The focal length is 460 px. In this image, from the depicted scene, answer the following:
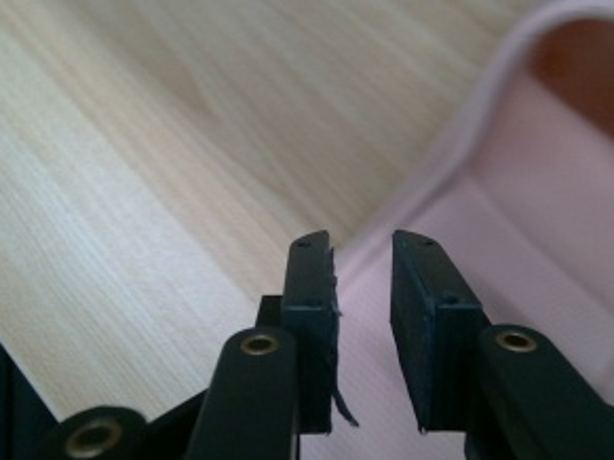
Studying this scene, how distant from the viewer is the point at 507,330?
7.2 centimetres

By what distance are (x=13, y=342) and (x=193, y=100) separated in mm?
118

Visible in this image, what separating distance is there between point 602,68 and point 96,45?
0.21 m

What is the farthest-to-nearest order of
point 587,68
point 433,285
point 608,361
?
point 587,68 → point 608,361 → point 433,285

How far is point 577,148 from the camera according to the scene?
0.547 feet

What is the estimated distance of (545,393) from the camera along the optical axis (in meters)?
0.06

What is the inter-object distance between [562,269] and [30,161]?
21.4 cm

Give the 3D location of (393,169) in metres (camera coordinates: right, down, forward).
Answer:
(0.034, -0.023, 0.176)

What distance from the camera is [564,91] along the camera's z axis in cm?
17.2

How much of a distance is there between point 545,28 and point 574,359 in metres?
0.13

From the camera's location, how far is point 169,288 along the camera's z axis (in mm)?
175

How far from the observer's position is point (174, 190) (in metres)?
0.18

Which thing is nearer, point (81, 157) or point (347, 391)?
point (347, 391)

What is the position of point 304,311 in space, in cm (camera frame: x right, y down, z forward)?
(0.0, 1.4, 7.6)

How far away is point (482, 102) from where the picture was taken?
0.583 feet

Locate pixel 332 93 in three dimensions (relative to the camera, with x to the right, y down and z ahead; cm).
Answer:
(1.1, -5.5, 18.7)

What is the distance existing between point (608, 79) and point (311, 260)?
0.15m

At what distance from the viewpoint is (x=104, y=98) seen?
0.20 m

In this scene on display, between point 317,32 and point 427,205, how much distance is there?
8.8 centimetres

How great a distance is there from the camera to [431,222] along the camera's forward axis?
17.0 centimetres

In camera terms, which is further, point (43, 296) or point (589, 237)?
point (43, 296)

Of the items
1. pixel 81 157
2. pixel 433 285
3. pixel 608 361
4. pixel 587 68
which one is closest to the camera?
pixel 433 285

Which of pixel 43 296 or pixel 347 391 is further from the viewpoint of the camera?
pixel 43 296
